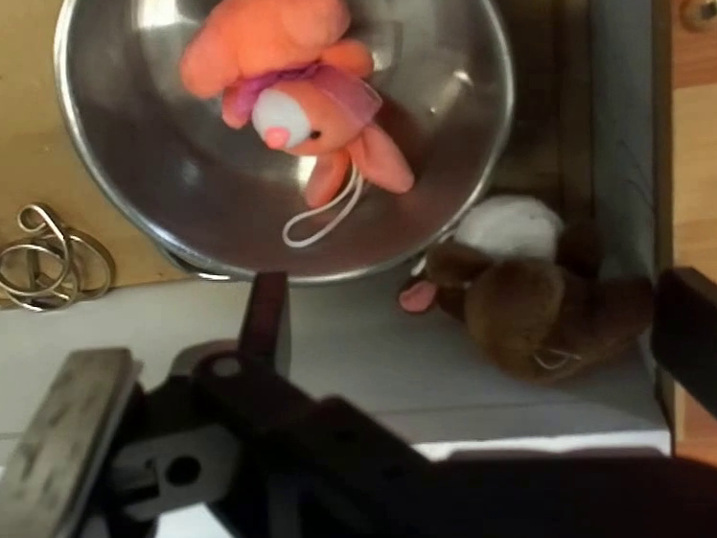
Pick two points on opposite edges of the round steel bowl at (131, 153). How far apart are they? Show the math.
Actual span: about 12.7 cm
Edge pixels: (57, 78), (514, 78)
Span in the image = 514 - 57 = 457 px
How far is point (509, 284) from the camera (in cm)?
17.6
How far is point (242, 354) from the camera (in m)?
0.116
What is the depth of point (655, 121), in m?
0.152
